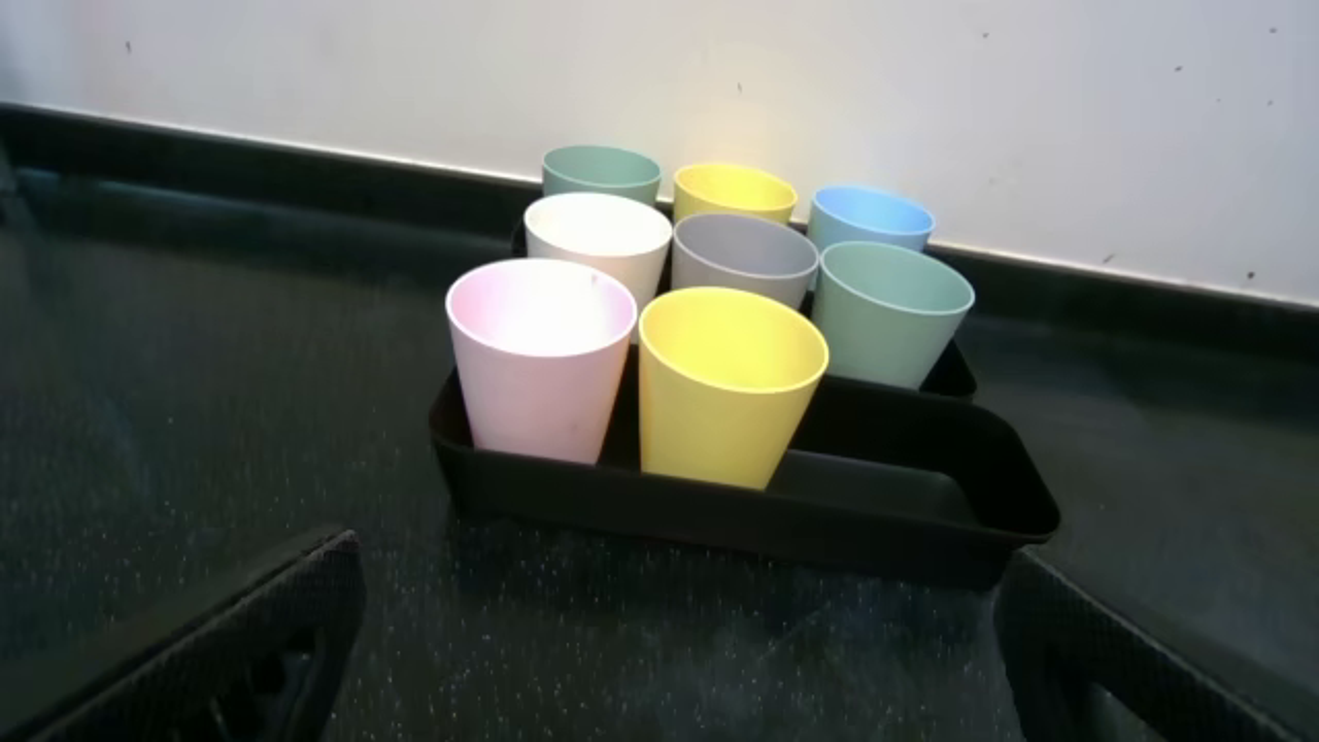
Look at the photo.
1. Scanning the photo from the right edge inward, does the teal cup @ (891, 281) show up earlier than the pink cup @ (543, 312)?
yes
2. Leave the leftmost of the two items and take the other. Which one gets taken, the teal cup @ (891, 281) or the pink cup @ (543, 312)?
the teal cup
